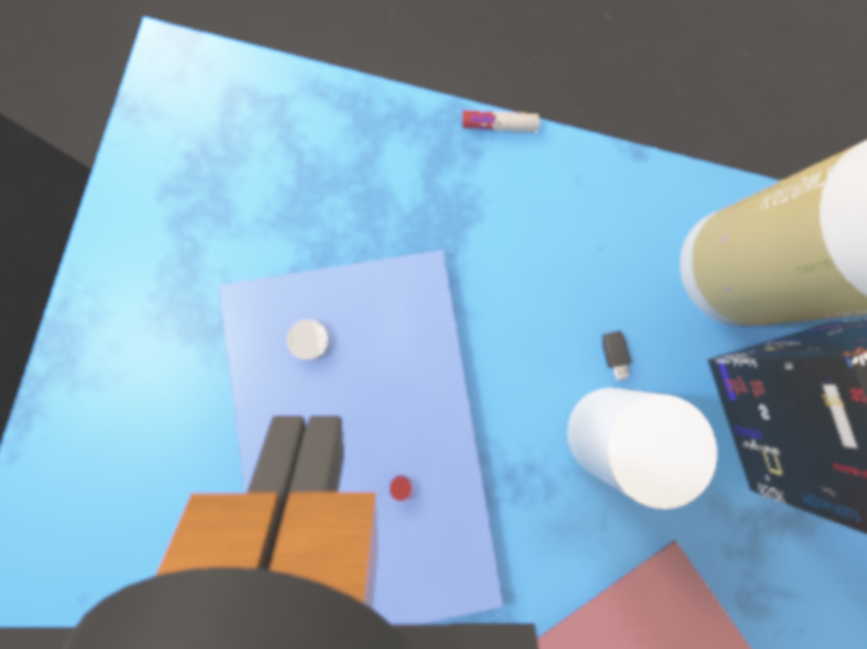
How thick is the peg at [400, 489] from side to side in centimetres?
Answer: 1.1 centimetres
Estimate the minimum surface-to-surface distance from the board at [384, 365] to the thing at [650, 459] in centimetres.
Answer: 5.2 centimetres
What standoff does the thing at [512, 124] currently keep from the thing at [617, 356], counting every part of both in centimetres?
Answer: 12.2 centimetres
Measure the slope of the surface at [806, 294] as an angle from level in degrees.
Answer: 90 degrees
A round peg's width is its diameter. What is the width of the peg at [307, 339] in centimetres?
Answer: 2.1 centimetres
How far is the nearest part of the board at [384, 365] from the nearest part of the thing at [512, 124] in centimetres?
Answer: 7.4 centimetres
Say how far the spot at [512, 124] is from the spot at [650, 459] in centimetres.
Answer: 19.4 centimetres
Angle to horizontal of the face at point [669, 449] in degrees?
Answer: 0 degrees
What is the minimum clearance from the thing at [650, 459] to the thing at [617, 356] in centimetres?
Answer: 0.5 centimetres
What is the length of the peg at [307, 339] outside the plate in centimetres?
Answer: 0.8 centimetres
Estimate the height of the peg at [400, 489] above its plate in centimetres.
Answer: 0.8 centimetres
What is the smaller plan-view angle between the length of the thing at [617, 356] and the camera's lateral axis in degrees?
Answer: 78 degrees
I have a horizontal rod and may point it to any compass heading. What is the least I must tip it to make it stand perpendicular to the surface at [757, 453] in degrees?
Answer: 0 degrees
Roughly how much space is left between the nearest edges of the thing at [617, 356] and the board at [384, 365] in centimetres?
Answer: 8.0 centimetres
